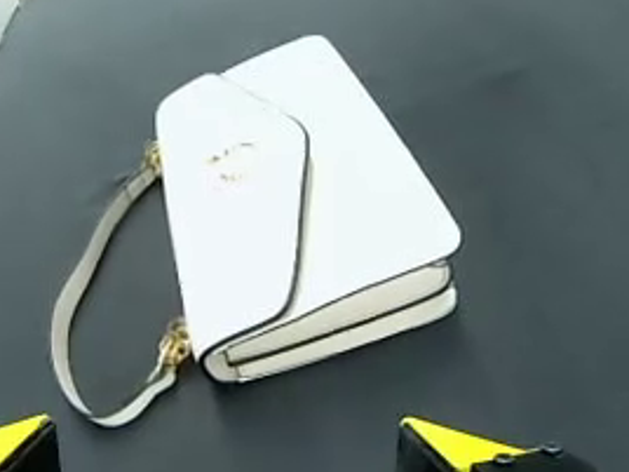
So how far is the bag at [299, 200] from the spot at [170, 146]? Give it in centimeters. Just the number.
10.8

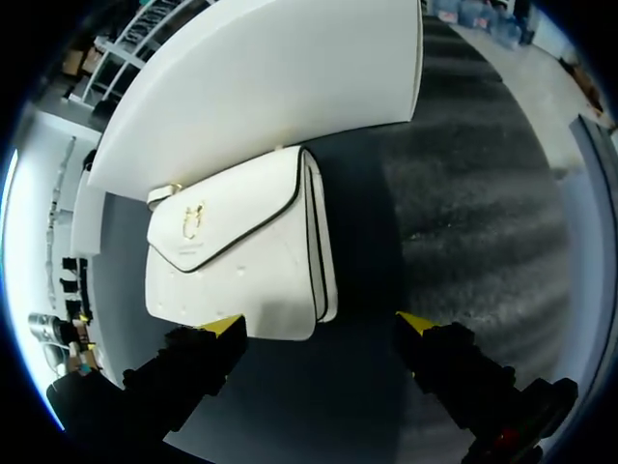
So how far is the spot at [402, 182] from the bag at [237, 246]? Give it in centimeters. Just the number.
13.8

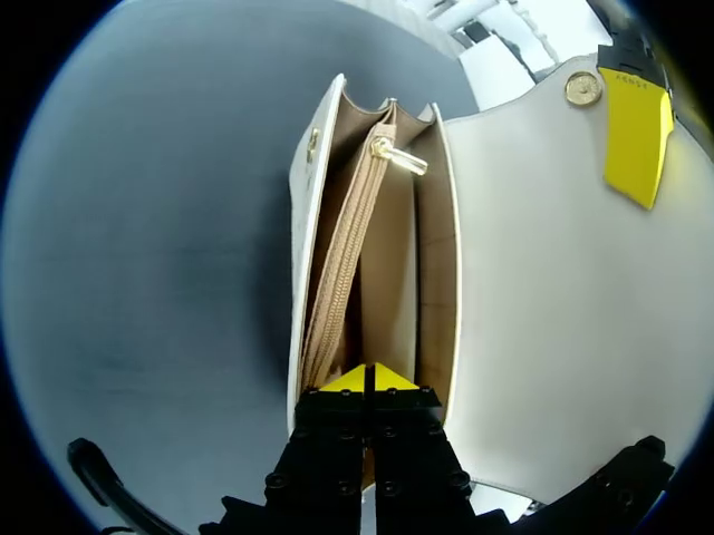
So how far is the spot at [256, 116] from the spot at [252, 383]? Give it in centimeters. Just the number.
22.6

